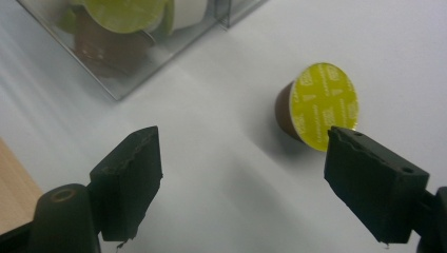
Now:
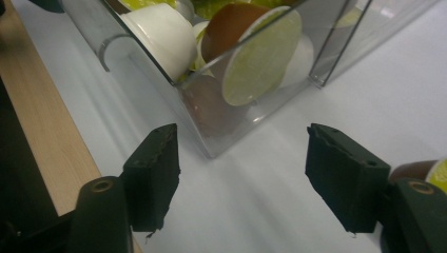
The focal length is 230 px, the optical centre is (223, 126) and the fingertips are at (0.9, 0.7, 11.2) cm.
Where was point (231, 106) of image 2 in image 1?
[113, 34]
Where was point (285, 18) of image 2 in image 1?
out of view
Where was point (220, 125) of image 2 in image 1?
[118, 64]
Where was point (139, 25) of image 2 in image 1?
out of view
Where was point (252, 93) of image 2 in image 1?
[133, 18]
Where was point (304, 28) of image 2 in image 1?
out of view
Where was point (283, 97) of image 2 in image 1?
[187, 38]
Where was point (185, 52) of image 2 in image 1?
out of view
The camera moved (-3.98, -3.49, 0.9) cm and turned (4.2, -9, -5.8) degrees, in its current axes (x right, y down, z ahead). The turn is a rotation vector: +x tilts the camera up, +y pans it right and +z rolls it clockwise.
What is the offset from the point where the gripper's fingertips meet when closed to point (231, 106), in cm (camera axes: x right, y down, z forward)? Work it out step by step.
Same point in image 1: (113, 34)
Lens distortion: small
Without the rotation = (113, 34) rotated by (-4.2, 9, 5.8) degrees = (165, 50)
Shift in x = 165 - 231 = -66 px
Pixels from centre = 165 - 223 = -58 px
Depth = (focal length * move right - pixels from centre * move ahead) / shift = (230 * (-3.98) - (-58) * 0.9) / (-66) = (-915.4 - (-52.2)) / (-66) = -863.2 / (-66) = 13.1 cm
Right of the camera = (x - centre x) * depth / focal length = (231 - 223) * 13.1 / 230 = 0.5 cm
Down from the camera = (y - centre y) * depth / focal length = (106 - 126) * 13.1 / 230 = -1.1 cm
Offset = (right, down, depth) - fingertips = (0.5, -1.1, 13.1) - (0.9, 0.7, 11.2) = (-0.4, -1.8, 1.9) cm
Would closing now pinch that exact spot? no
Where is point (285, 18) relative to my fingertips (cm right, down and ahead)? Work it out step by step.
Same point in image 1: out of view, so can't triangulate
Depth ~ 9.4 cm
Right of the camera = (x - centre x) * depth / focal length = (285 - 223) * 9.4 / 230 = 2.5 cm
Down from the camera = (y - centre y) * depth / focal length = (18 - 126) * 9.4 / 230 = -4.4 cm
Offset = (right, down, depth) - fingertips = (2.5, -4.4, 9.4) - (0.9, 0.7, 11.2) = (1.6, -5.1, -1.8) cm
Would closing now pinch that exact spot? no
